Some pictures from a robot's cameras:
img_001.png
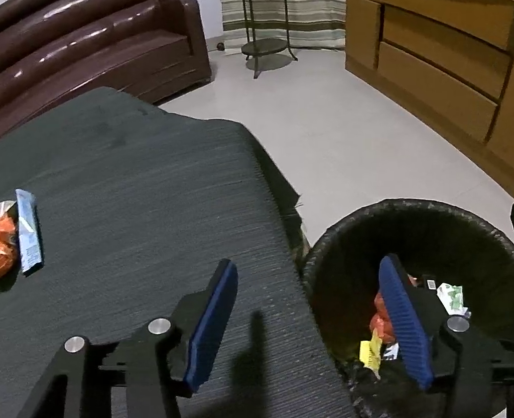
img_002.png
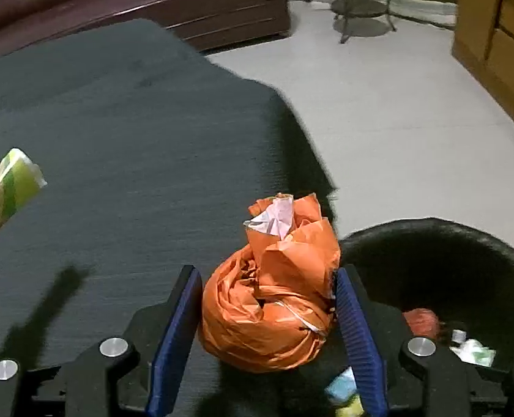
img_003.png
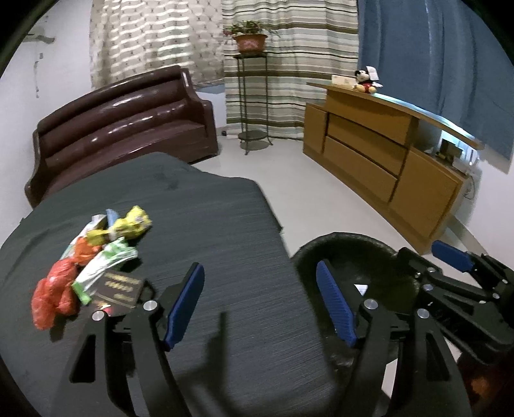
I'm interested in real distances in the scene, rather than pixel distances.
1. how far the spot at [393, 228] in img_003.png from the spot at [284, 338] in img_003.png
The distance is about 113.2 centimetres.
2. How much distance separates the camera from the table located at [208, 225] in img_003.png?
It's roughly 21.7 centimetres from the lens.
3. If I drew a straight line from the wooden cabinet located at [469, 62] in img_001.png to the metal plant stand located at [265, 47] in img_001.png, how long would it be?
~118.1 centimetres
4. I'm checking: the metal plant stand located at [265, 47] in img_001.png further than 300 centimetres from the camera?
no
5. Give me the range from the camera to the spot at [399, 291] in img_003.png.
26.3 centimetres from the camera.
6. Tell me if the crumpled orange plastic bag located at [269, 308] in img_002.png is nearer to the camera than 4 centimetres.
no
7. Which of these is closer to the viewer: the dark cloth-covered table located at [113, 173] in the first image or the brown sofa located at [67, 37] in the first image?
That would be the dark cloth-covered table.
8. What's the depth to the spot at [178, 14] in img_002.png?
144.7 centimetres or so.
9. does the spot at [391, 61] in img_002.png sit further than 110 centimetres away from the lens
yes
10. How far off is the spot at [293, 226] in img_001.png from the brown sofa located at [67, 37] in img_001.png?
Estimated: 195.8 centimetres.
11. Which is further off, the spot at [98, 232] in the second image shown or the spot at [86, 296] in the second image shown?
The spot at [98, 232] in the second image shown sits farther back.
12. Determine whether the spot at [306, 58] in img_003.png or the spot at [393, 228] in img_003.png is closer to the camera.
It looks like the spot at [393, 228] in img_003.png is nearer.
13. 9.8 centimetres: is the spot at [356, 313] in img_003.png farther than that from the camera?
no
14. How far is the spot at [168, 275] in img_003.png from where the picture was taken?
About 16.6 centimetres.
